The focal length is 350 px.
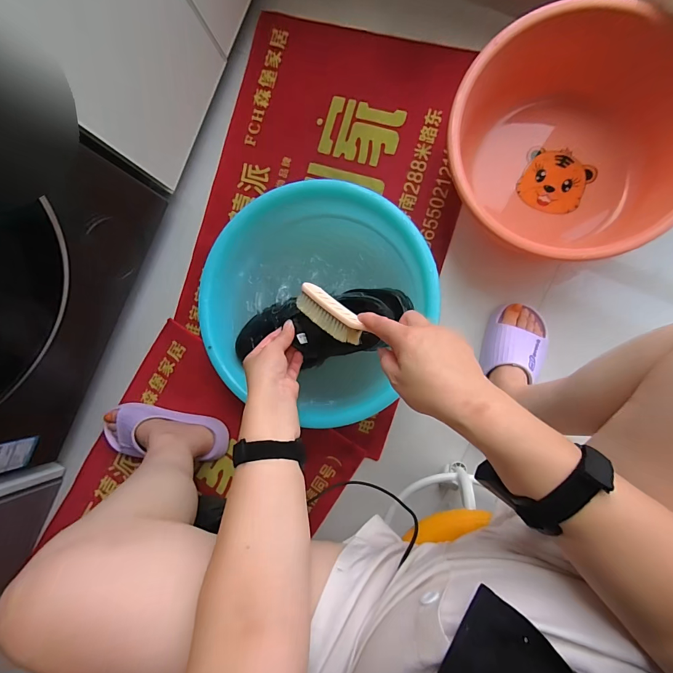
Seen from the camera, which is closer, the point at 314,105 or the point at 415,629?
the point at 415,629

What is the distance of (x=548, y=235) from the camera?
0.64 m

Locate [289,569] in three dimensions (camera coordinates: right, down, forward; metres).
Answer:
(-0.039, 0.204, 0.293)

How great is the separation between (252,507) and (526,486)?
0.782 ft

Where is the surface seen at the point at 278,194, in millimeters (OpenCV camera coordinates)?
(-87, -219, 567)

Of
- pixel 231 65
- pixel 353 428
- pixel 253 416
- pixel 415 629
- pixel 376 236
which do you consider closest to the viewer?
pixel 415 629

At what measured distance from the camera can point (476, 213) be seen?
527mm

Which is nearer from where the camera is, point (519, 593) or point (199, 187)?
point (519, 593)

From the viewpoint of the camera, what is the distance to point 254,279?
0.63m

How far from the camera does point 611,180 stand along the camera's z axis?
1.912ft

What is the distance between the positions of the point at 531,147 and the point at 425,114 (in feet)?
0.67

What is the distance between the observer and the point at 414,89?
677 mm

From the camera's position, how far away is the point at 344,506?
66.3 cm

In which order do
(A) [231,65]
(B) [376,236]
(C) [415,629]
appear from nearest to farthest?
(C) [415,629], (B) [376,236], (A) [231,65]

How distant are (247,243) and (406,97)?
41.7cm

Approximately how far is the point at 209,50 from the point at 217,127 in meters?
0.12

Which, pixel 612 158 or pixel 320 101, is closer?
pixel 612 158

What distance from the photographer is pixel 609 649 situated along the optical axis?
230 millimetres

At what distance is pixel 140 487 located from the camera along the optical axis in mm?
436

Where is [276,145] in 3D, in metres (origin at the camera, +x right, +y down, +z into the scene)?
(-0.116, -0.381, 0.734)

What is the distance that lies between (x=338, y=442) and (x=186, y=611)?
0.39 m

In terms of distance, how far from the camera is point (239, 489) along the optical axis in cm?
33.7

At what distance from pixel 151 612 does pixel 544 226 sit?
2.542ft
